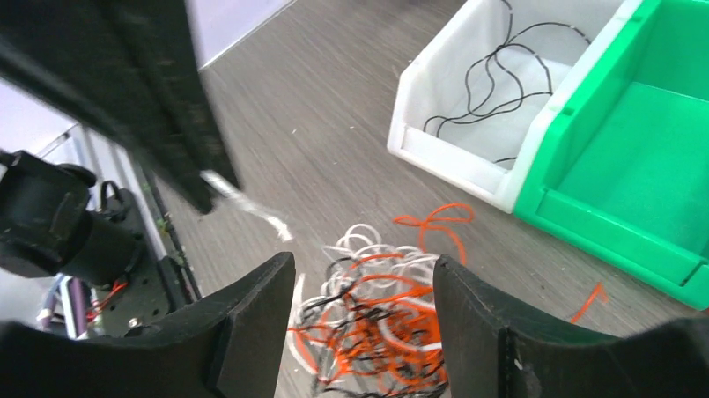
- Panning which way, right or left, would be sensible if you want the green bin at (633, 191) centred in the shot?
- Right.
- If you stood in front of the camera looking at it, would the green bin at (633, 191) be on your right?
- No.
